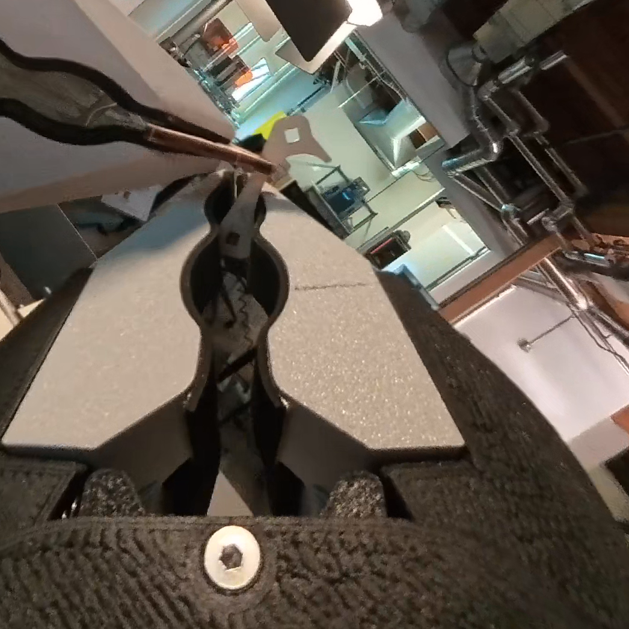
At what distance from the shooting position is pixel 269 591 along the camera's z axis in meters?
0.054

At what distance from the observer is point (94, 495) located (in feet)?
0.199

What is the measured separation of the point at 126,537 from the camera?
0.179 ft

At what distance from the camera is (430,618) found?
0.180 feet

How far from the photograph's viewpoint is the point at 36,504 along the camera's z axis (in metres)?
0.059

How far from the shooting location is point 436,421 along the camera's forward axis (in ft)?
0.248

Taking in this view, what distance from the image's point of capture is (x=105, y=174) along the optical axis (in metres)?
0.095

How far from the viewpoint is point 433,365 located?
8.3cm
